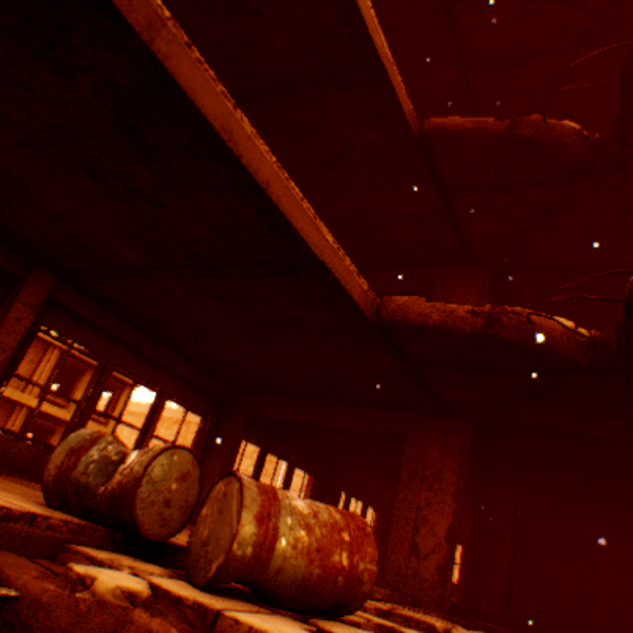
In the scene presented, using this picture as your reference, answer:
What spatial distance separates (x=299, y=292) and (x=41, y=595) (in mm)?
4056

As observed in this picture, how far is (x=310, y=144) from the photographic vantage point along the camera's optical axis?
7.82 meters

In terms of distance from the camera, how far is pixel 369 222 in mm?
9317

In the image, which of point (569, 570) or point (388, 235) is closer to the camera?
point (388, 235)

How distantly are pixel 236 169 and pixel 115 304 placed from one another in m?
4.77

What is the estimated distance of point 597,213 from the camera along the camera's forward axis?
7.56 metres

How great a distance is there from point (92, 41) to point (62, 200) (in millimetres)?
2511

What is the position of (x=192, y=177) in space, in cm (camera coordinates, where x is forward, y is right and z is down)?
(428, -106, -121)

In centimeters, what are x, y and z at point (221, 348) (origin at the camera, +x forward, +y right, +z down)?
(855, -159, 51)

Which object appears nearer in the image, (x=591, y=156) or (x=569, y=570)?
(x=591, y=156)

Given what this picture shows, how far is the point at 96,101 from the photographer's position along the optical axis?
372 centimetres

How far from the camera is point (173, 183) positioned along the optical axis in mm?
4444

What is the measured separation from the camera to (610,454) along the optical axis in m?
8.03

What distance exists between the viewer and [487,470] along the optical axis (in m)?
11.3

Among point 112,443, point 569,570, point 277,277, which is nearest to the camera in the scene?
point 112,443

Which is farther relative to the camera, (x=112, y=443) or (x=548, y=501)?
(x=548, y=501)

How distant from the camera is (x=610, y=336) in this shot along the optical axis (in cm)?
523

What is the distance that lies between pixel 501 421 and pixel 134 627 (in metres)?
7.19

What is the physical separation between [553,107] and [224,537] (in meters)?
10.0

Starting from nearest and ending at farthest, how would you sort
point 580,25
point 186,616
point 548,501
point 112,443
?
point 186,616, point 112,443, point 580,25, point 548,501

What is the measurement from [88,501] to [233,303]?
3684 millimetres

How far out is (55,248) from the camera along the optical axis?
6.54 m

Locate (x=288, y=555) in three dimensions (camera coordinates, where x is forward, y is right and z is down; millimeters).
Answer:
(2561, -130, 1147)
